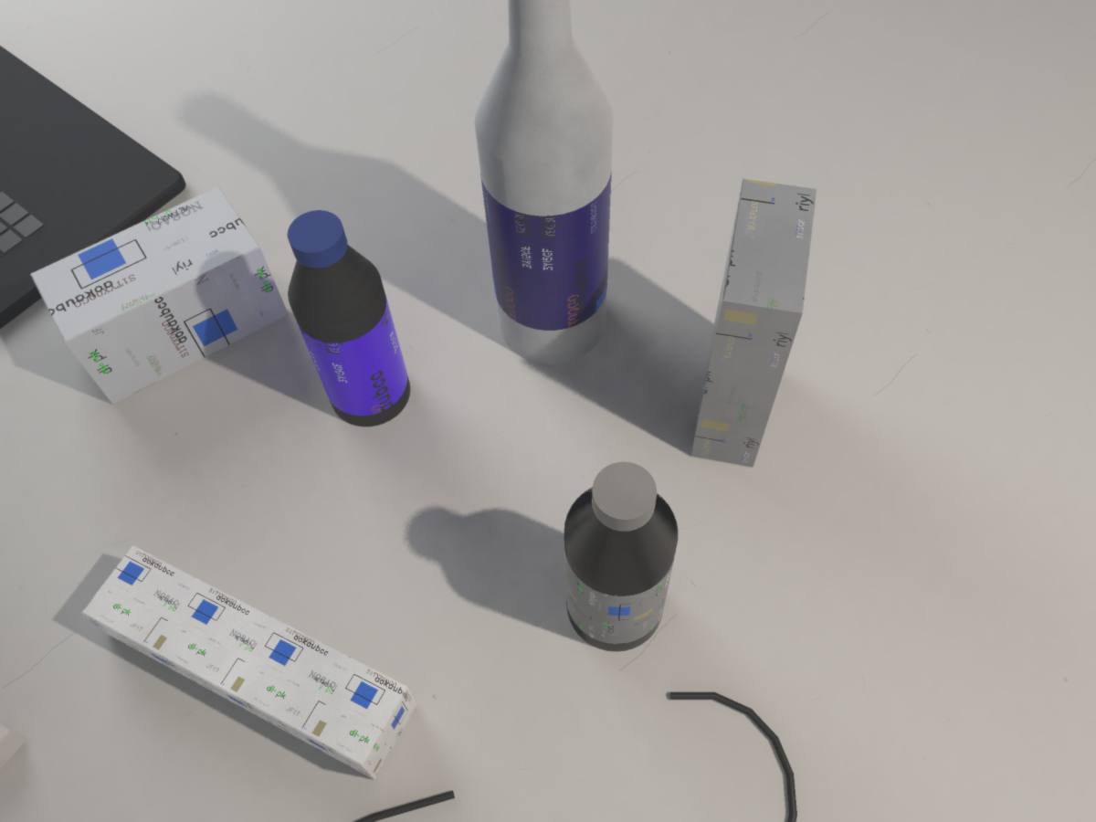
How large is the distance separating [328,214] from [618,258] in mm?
255

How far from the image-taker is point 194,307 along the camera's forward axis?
0.654m

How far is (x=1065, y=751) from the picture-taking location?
21.39 inches

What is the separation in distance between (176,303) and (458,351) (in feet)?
0.611

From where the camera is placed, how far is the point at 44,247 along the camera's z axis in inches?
28.94

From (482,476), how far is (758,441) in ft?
0.577

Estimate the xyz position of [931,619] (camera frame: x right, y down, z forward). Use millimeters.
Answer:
(225, 123, 583)

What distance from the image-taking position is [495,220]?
57.9 cm

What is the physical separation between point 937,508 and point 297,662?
0.396 m

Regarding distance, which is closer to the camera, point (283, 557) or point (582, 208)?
point (582, 208)

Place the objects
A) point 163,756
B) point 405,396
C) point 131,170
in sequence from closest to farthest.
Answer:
point 163,756
point 405,396
point 131,170

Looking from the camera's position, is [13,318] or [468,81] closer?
[13,318]

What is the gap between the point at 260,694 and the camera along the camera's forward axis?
1.750 feet

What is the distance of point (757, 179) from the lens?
0.766 m

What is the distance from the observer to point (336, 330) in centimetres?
56.7

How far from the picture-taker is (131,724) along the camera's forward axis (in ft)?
1.854

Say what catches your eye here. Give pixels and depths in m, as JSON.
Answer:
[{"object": "bottle", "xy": [346, 322], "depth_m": 0.564}]

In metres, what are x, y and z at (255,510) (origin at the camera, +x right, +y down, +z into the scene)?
(-0.187, 0.063, 0.632)
